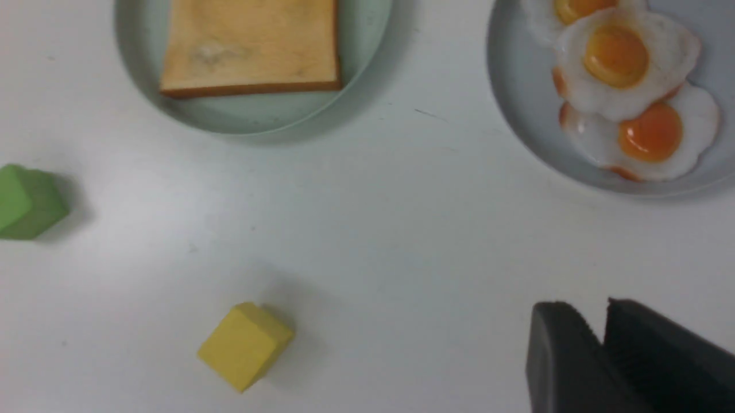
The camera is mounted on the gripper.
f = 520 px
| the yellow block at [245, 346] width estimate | 1.8 inches. |
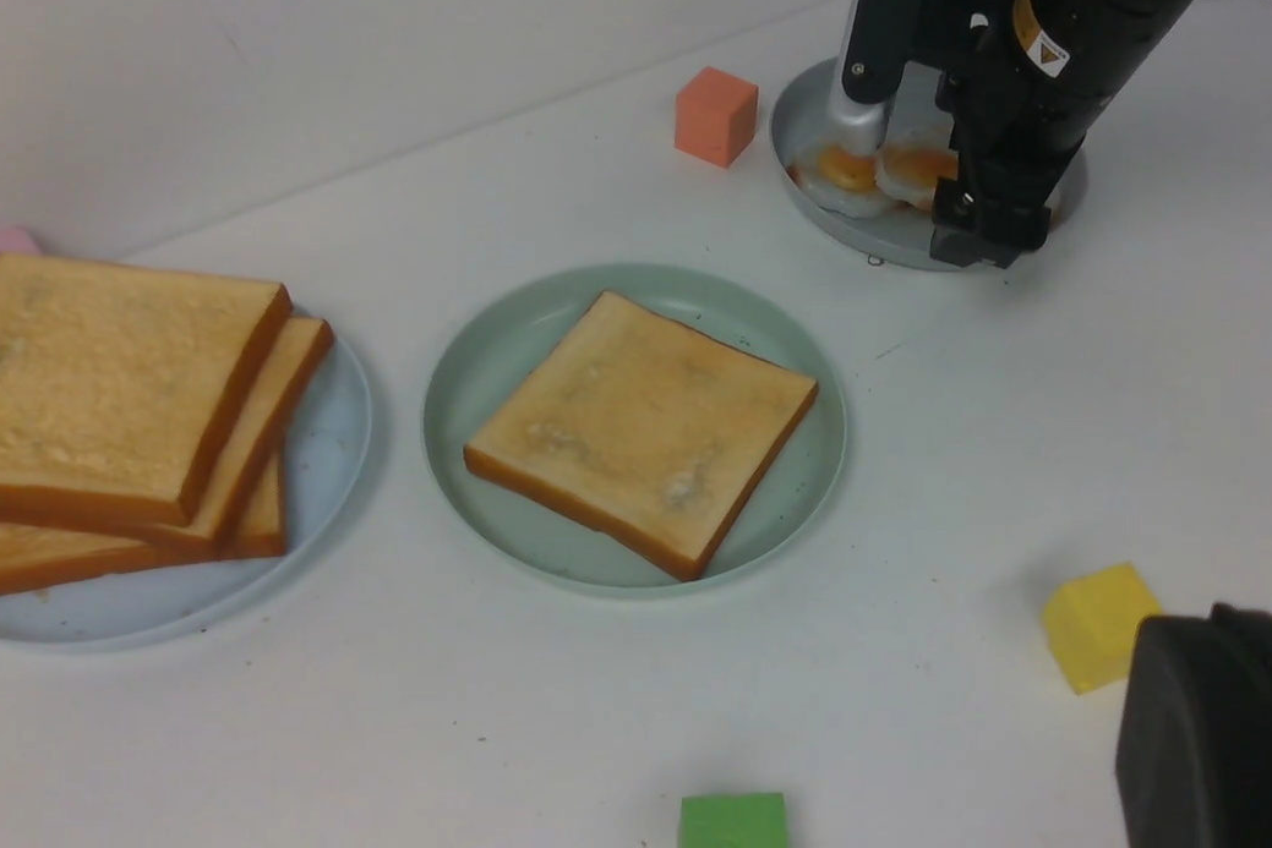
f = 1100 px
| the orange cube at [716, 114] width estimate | 1.9 inches. |
